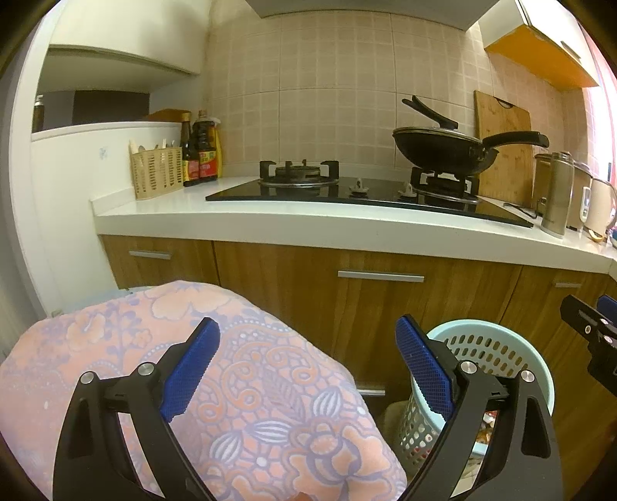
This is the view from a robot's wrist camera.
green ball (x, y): Can't see any green ball
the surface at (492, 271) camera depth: 33.4cm
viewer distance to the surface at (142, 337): 23.8cm
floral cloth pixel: (247, 385)
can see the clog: No
